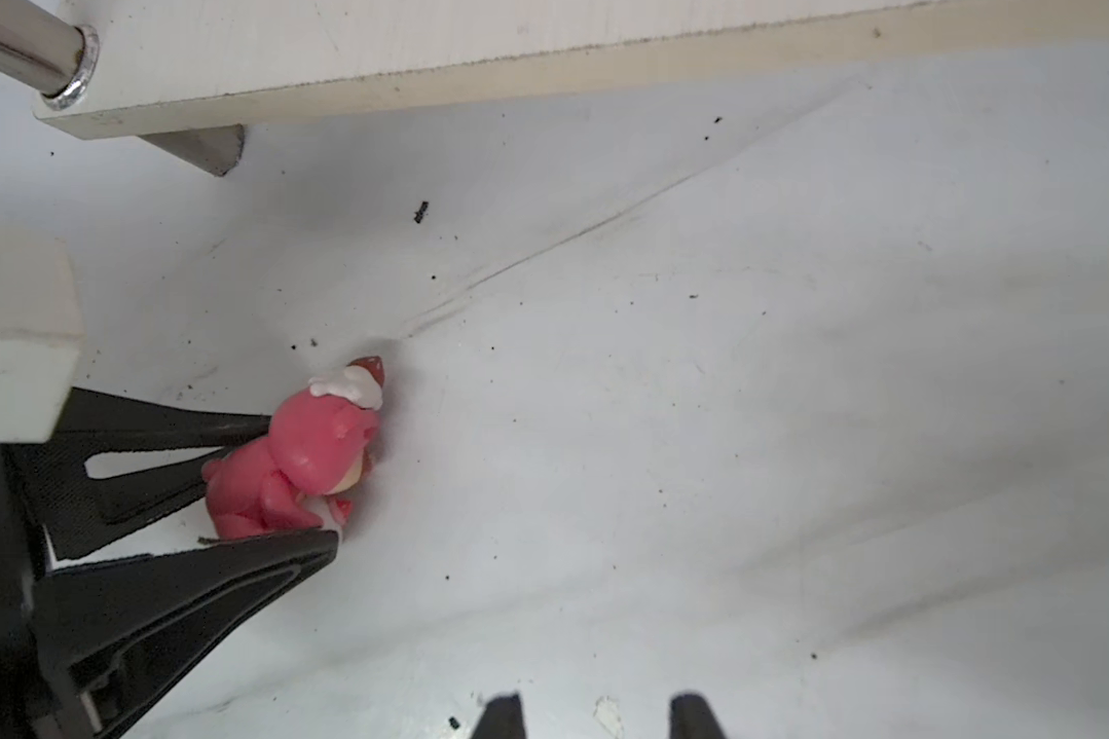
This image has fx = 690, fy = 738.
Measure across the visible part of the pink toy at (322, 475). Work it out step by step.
Actual size ≈ 4.2 cm
Edges: (273, 415), (351, 510)
Size in the image = √((351 − 273)² + (510 − 415)²) = 123 px
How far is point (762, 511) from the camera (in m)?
0.186
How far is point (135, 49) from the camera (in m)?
0.237
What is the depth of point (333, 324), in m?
0.263
